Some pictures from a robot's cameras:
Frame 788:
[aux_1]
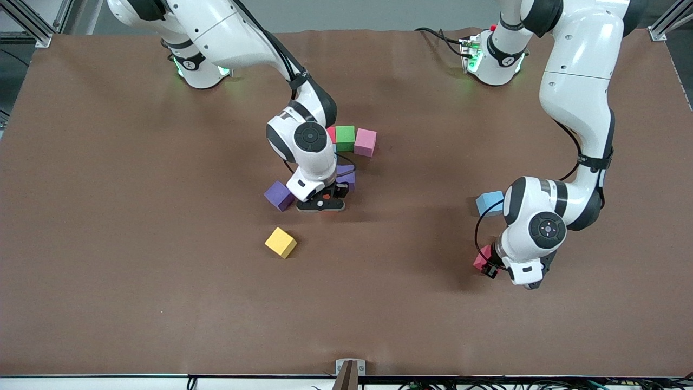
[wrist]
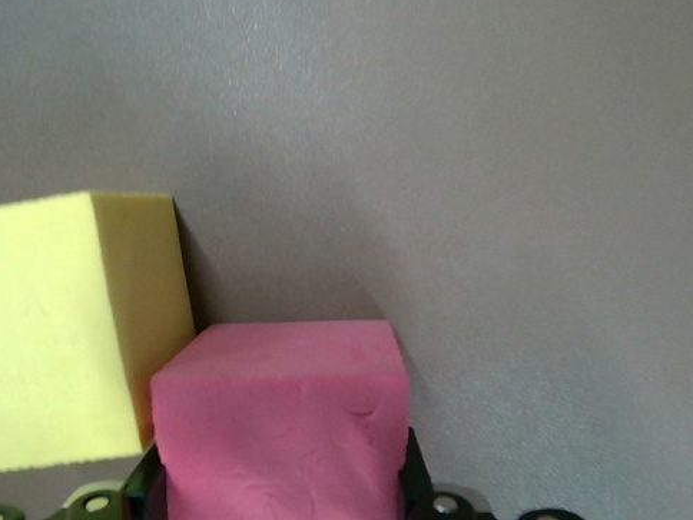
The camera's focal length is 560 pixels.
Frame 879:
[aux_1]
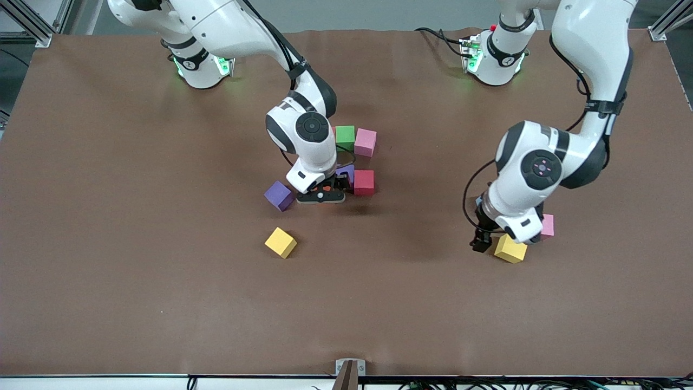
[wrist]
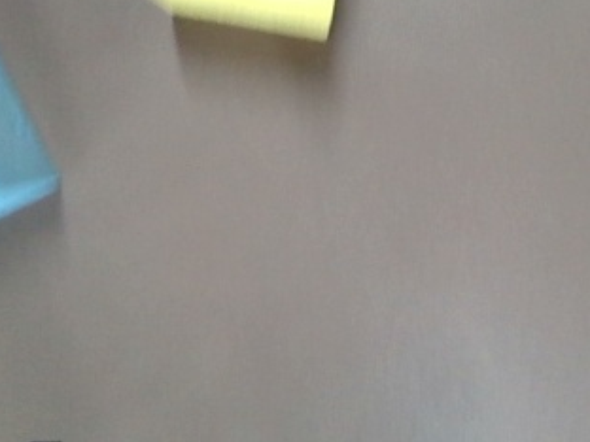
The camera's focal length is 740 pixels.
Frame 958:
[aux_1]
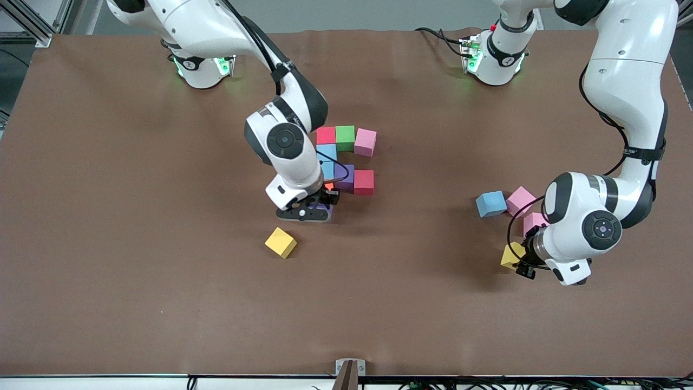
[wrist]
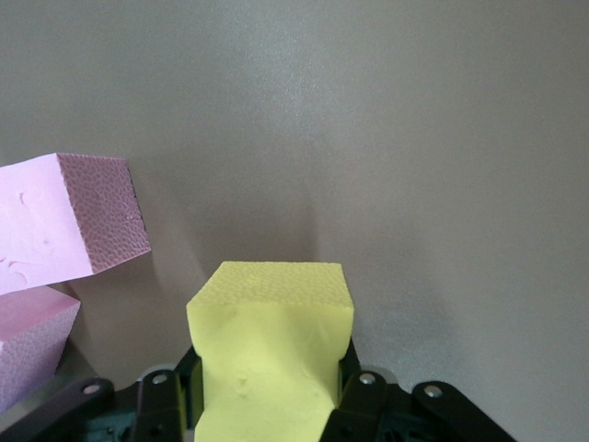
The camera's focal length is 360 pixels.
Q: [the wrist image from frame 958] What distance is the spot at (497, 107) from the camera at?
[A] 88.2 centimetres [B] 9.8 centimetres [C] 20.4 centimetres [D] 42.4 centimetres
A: C
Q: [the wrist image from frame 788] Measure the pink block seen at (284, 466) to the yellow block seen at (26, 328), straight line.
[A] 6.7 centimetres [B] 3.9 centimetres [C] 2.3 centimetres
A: A
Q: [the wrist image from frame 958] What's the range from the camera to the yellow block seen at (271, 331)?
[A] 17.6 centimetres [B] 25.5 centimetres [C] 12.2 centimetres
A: C
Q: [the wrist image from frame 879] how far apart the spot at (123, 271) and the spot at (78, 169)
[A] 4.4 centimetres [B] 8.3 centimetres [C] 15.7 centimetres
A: A
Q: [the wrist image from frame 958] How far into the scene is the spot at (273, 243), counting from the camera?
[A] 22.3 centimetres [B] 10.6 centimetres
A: A
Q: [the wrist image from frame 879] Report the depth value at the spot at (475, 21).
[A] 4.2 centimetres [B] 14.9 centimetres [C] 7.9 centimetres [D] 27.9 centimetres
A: D
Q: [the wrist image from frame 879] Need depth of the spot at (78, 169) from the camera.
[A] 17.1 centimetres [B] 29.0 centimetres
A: B
